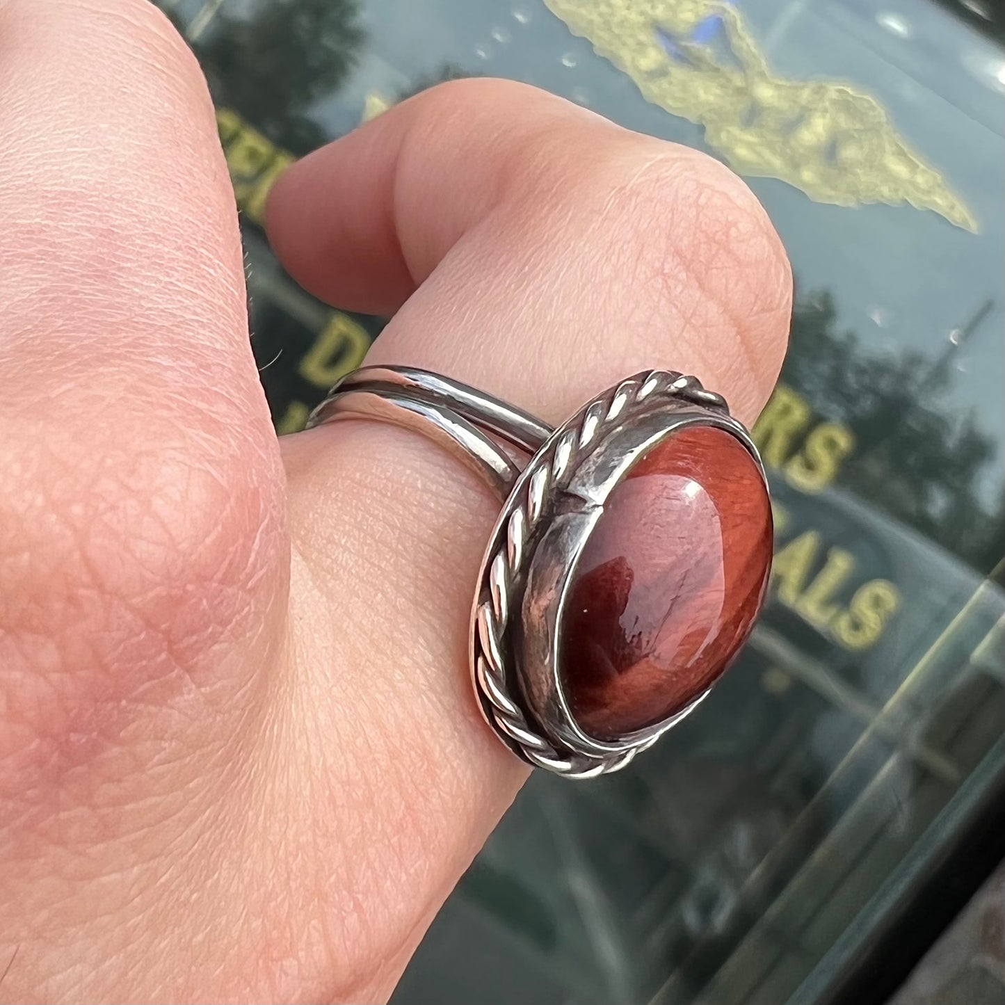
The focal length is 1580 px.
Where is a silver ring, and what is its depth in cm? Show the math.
Location: (597, 556)
Edges: (460, 383), (673, 725)
Size in the image = sqrt((673 - 460)^2 + (725 - 383)^2) = 403 px
True size: about 2.3 cm
Distance = focal length * true size / size in the image = 1580 * 2.3 / 403 = 9.0 cm
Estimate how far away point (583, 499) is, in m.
0.09
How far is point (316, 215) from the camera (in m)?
0.13
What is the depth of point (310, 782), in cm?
8.9
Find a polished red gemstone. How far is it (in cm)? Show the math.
Location: (665, 583)
Edges: (599, 736), (729, 435)
Size in the image = sqrt((729 - 599)^2 + (736 - 435)^2) = 328 px
True size: about 1.9 cm
Distance = focal length * true size / size in the image = 1580 * 1.9 / 328 = 9.2 cm
